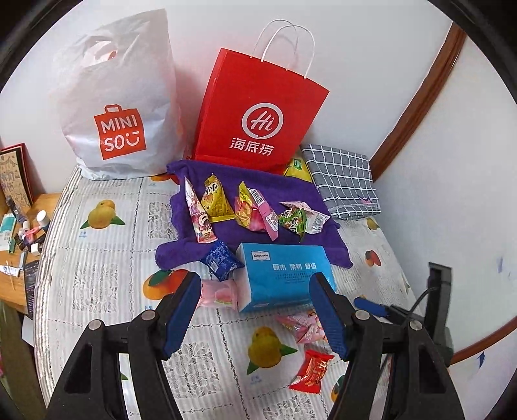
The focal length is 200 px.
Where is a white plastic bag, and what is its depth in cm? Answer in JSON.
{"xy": [120, 107], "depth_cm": 21.2}
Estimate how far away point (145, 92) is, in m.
0.210
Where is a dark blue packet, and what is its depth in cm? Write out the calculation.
Location: (220, 258)
Edges: (210, 250), (230, 272)
Size in pixels = √((230 - 210)² + (272 - 250)²) = 30 px
True size ≈ 4.2 cm
Distance = focal length × true size / size in pixels = 200 × 4.2 / 30 = 28.0 cm
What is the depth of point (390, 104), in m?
0.487
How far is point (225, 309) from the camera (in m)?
0.266
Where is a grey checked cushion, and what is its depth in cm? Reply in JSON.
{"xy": [342, 184], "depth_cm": 56.4}
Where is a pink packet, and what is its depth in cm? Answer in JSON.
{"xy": [216, 294], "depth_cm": 25.2}
